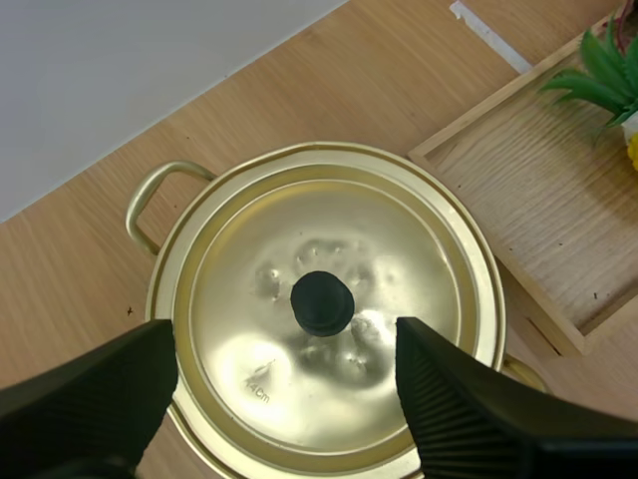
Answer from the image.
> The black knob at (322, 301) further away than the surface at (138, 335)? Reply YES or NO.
YES
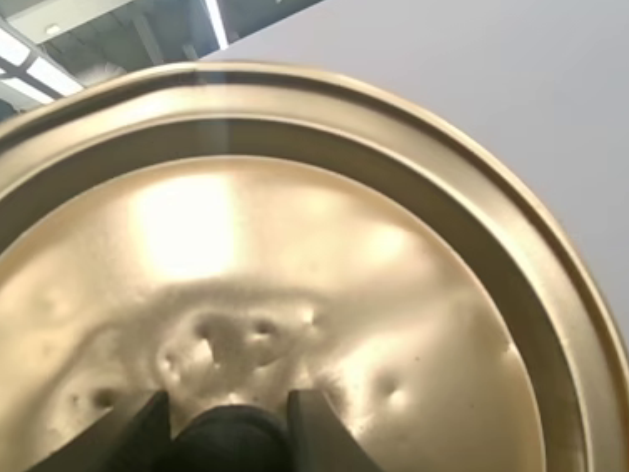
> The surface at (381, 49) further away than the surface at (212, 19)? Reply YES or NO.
NO
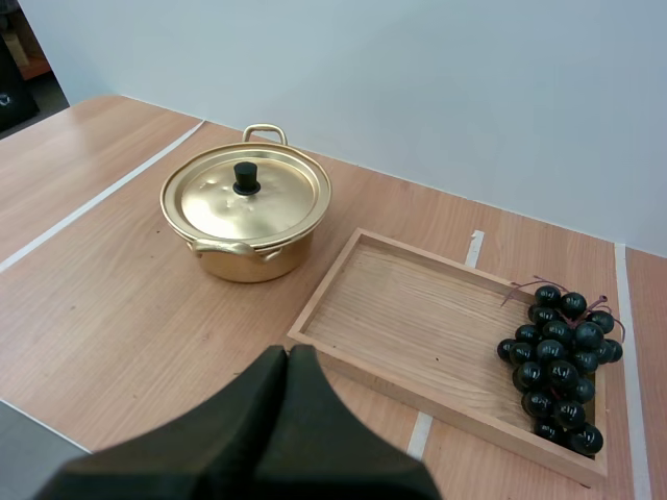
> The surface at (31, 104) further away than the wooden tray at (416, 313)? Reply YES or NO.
YES
